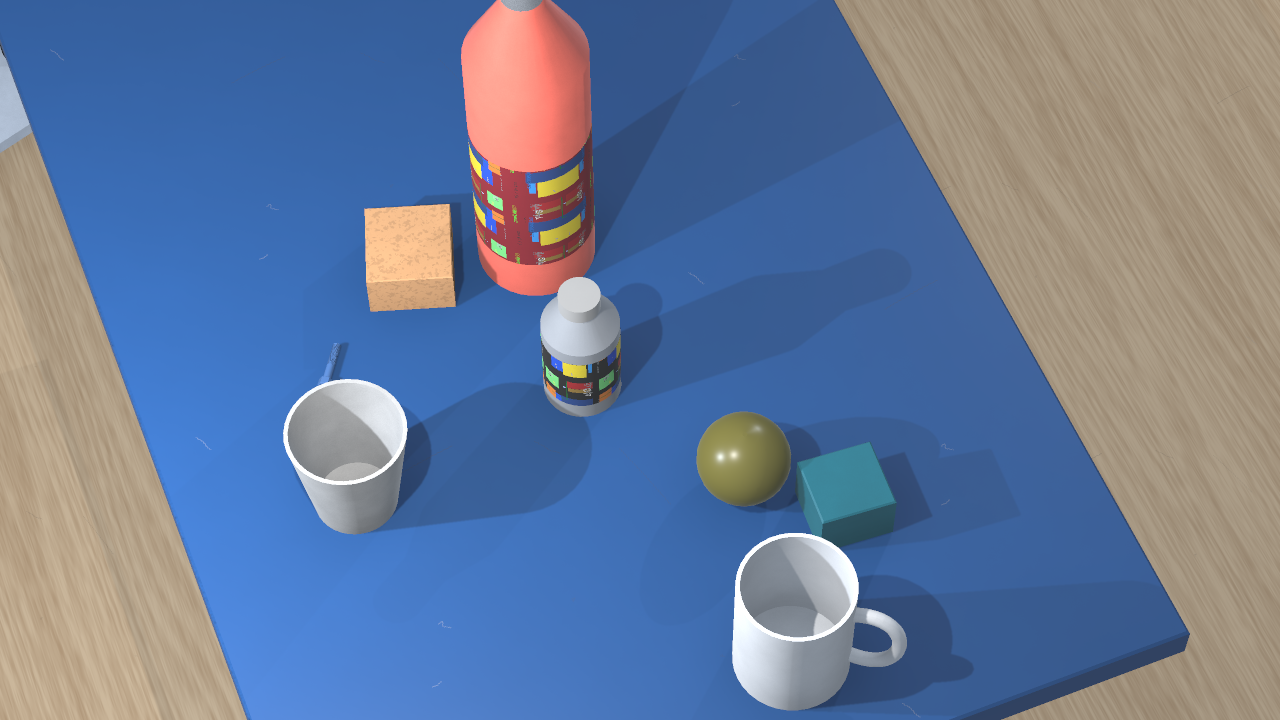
A straight line from the spot at (391,276) to the bottle at pixel (581,349) would be 0.6 ft long.
Looking through the camera, the spot at (517,191) is about 7.0 ft away.
A string stretched from the spot at (341,676) to the bolt at pixel (330,364) would measure 0.8 ft.
The distance from the camera to the bottle at pixel (581,349) is 6.9 ft.
Measured point to point, the box at pixel (409,257) and the spot at (762,468) are 1.0 ft apart.
The box at pixel (409,257) has a depth from the camera of 7.2 ft.
The z-distance from the camera to the cup at pixel (348,452) is 7.0 ft.
